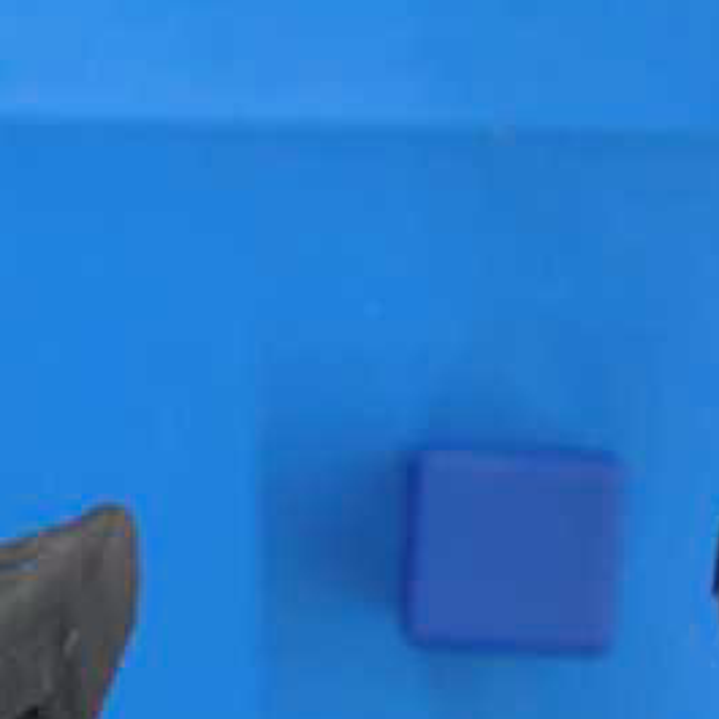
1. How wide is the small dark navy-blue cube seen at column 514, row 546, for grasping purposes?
Probably around 4.1 cm.
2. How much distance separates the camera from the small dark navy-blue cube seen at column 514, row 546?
Approximately 31.9 cm.
